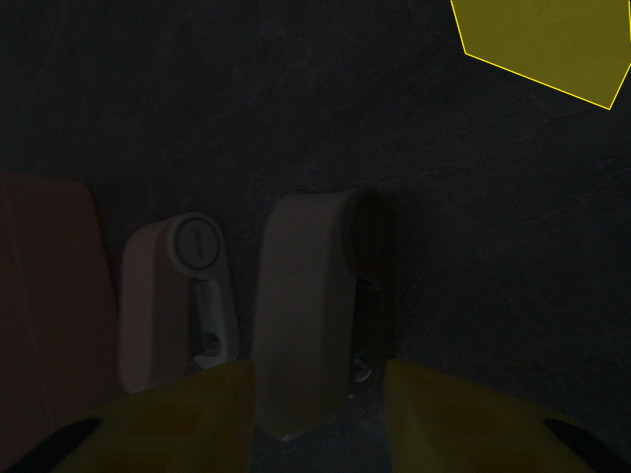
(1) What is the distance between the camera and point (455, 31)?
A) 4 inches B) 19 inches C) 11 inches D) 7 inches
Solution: A) 4 inches
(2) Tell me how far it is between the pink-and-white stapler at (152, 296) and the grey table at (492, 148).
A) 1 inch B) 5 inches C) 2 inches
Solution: B) 5 inches
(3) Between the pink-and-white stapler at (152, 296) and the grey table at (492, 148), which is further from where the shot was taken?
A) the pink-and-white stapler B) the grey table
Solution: A) the pink-and-white stapler
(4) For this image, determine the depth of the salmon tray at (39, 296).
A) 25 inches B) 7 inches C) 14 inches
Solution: B) 7 inches
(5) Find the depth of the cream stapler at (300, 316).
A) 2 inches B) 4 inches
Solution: B) 4 inches
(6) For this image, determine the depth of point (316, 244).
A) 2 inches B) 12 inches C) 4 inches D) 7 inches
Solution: C) 4 inches
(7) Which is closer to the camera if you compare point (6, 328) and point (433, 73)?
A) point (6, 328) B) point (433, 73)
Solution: B) point (433, 73)
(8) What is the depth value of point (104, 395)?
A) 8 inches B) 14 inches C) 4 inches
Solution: A) 8 inches
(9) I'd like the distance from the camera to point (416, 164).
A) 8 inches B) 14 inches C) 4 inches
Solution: C) 4 inches
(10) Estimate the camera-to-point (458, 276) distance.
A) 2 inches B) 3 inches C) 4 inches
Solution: C) 4 inches
